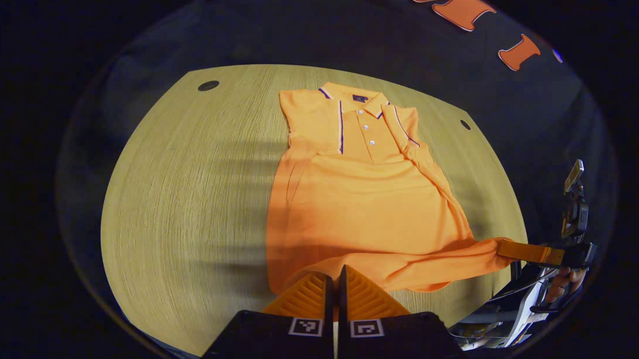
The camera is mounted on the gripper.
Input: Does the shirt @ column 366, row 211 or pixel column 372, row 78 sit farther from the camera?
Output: Pixel column 372, row 78.
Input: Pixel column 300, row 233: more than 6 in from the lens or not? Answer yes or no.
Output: Yes.
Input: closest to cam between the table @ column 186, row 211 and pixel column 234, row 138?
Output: The table @ column 186, row 211.
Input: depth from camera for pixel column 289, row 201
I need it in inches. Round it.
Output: 10 in.
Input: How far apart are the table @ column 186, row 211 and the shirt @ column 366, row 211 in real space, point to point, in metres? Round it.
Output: 0.26 m.
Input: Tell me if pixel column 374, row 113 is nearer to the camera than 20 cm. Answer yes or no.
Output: No.
